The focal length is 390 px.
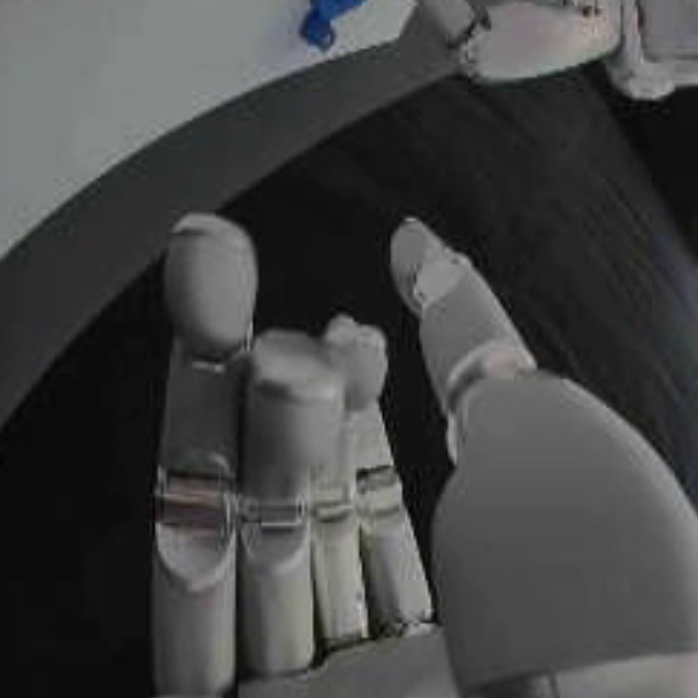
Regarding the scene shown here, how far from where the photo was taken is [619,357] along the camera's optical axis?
1236 millimetres

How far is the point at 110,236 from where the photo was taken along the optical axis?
0.265 m

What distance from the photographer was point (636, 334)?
1.346 meters

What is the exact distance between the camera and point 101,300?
0.977ft

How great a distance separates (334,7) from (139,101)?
139mm

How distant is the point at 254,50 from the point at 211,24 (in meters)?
0.049

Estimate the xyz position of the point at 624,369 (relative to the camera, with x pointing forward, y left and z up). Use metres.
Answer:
(1.229, -1.046, -0.039)

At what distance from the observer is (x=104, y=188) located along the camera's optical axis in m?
0.232

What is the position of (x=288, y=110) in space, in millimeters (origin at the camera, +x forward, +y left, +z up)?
(367, 65, 189)

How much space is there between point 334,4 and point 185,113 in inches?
4.59

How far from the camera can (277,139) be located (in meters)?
0.383

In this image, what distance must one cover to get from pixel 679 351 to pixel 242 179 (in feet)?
6.765

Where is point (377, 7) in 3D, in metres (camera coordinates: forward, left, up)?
(0.312, -0.014, 0.252)

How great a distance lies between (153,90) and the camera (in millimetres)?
199

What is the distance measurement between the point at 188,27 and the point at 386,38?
0.258 metres

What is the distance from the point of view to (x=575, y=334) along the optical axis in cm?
117.1

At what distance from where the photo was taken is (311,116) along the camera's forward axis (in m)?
0.413
